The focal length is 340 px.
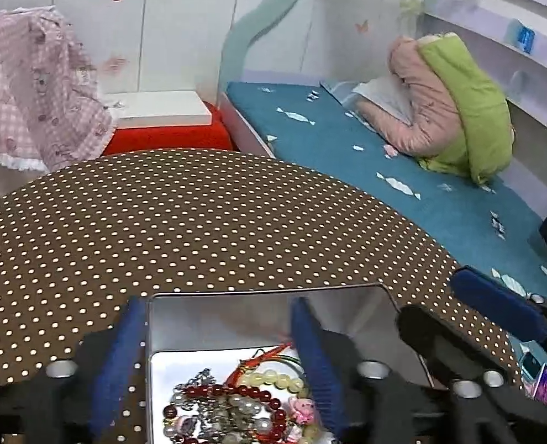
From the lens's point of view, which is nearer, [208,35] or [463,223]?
[463,223]

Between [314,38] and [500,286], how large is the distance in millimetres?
1675

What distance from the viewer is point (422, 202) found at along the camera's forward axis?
40.78 inches

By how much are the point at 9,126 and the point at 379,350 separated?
0.796 metres

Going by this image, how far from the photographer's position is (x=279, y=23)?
4.592 feet

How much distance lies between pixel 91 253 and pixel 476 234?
43.11 inches

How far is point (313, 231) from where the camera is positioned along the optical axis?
13.41 inches

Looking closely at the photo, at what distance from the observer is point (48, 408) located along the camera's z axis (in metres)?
0.053

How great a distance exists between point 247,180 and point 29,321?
10.67 inches

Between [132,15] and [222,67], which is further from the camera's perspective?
[222,67]

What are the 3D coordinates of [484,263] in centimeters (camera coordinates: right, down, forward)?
(63.7, 12.1, 86.5)

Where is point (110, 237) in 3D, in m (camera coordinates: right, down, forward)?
(-0.141, 0.014, 0.272)

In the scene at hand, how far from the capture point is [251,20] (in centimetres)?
133.8

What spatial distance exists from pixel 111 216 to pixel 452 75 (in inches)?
52.99

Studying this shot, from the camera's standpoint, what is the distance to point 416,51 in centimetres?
120.3

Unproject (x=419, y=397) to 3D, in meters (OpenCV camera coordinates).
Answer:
(0.037, 0.042, 0.070)

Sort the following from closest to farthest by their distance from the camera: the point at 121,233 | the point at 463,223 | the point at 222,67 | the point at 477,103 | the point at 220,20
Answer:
the point at 121,233
the point at 463,223
the point at 477,103
the point at 220,20
the point at 222,67

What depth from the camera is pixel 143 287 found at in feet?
0.788

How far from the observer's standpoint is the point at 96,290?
22.6cm

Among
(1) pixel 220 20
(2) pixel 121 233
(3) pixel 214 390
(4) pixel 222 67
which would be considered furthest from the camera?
(4) pixel 222 67

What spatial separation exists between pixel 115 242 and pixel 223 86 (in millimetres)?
1396

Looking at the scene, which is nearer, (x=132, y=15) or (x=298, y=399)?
(x=298, y=399)

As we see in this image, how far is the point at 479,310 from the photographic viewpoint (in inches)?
5.63
